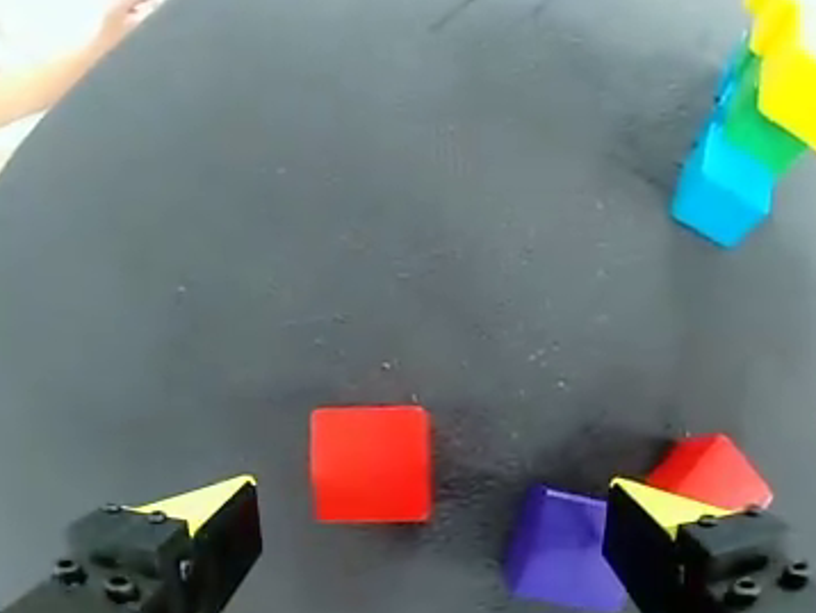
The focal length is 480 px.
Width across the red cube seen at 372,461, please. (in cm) The span of the red cube seen at 372,461 from edge to edge is 3.2 cm.
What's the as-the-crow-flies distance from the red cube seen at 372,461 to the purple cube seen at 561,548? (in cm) In the real scene, the red cube seen at 372,461 and the purple cube seen at 561,548 are separated by 5.4 cm, point to point.
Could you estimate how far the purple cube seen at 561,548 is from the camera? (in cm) The z-distance from the camera to the purple cube seen at 561,548 is 11.0 cm.
